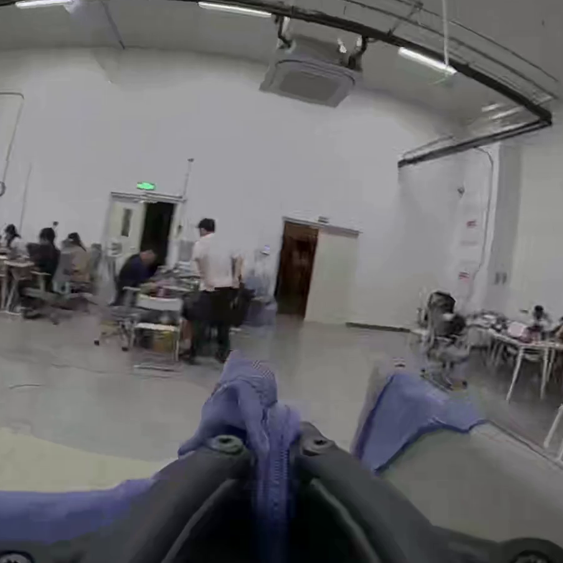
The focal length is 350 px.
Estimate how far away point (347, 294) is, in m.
7.532
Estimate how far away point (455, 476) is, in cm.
68.4
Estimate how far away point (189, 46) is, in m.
6.278
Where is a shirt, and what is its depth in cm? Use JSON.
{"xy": [213, 258], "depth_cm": 384.7}
